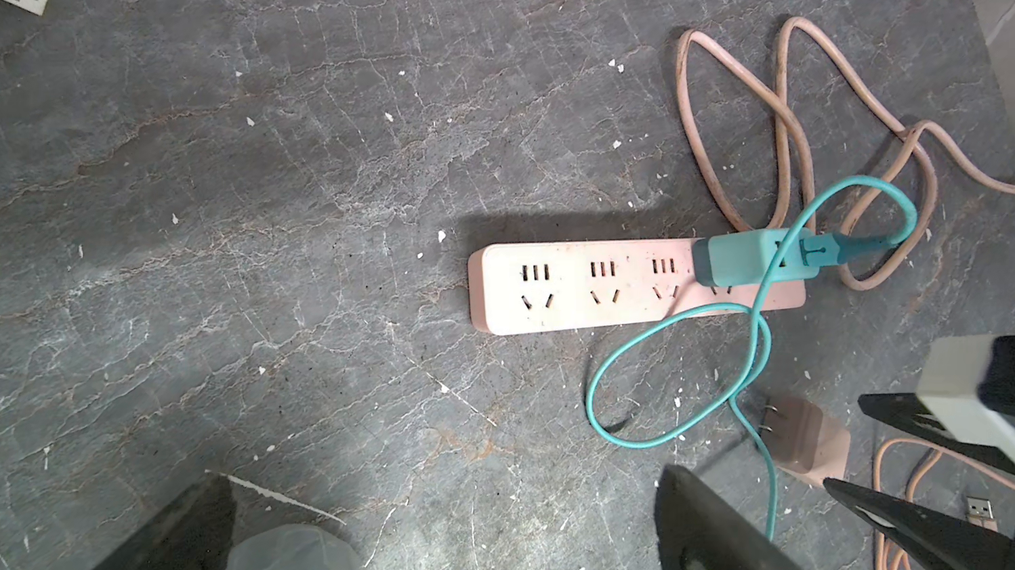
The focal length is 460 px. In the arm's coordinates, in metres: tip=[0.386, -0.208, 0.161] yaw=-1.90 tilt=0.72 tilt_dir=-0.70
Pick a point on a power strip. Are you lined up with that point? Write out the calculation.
Power strip: pixel (542, 285)
Where the gripper would land if lowered vertically: (356, 406)
Offset right in the image ≈ 0.092 m
Offset up in the image ≈ 0.057 m
Image right, in the arm's axes = (cos(yaw), sin(yaw)) = (cos(-1.90), sin(-1.90)) = (-0.323, -0.946)
Image up, in the arm's axes = (-sin(yaw), cos(yaw)) = (0.946, -0.323)
Move = offset right × image right + offset up × image up = 0.092 × (-0.323, -0.946) + 0.057 × (0.946, -0.323) = (0.024, -0.105) m
Target = tip + move = (0.386, -0.208) + (0.024, -0.105) = (0.410, -0.313) m
Length of the move = √(0.024² + (-0.105)²) = 0.108 m
Lined up (within 0.02 m)? 0.108 ≥ 0.02, so no
